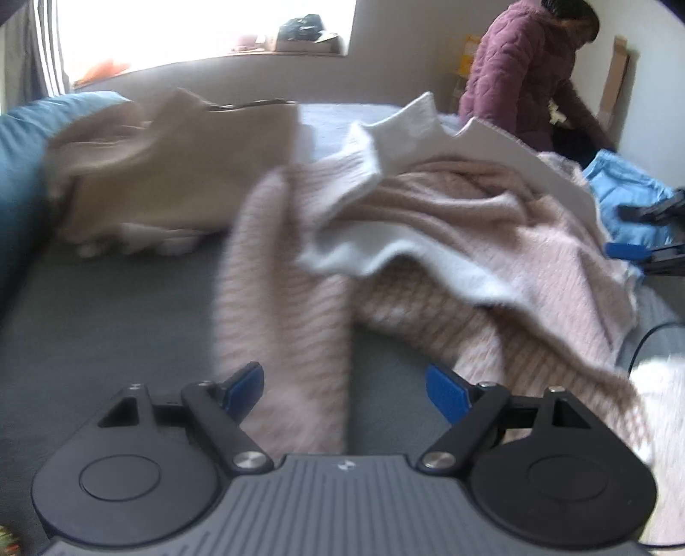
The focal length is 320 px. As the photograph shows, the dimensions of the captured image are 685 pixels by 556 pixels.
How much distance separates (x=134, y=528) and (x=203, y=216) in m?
0.34

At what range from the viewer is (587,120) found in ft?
2.50

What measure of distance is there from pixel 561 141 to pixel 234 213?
1120 mm

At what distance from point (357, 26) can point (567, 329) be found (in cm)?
174.0

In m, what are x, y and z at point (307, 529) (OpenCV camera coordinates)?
(-0.007, 0.039, 0.043)

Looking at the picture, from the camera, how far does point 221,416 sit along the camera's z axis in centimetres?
7.9

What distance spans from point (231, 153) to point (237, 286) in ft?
0.75

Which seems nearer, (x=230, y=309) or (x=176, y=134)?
(x=230, y=309)

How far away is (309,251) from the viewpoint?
0.988ft

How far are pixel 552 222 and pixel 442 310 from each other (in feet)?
1.02

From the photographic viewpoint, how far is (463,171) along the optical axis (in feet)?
1.64

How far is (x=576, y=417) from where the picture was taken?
0.07 meters

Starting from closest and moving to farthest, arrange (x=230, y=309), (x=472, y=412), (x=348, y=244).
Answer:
(x=472, y=412) < (x=230, y=309) < (x=348, y=244)

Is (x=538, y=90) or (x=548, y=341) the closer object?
(x=548, y=341)

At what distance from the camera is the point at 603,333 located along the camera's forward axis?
0.30 metres

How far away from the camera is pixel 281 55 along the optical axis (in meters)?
1.23

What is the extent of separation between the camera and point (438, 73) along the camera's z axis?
1.53 meters

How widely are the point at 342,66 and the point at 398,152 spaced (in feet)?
4.28

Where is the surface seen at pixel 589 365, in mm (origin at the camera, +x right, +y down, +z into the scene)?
(223, 66, 229)

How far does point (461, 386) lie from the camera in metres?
0.10

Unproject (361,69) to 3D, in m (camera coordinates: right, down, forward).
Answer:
(0.077, -1.204, 1.420)

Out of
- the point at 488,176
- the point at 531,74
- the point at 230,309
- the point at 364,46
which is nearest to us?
the point at 230,309
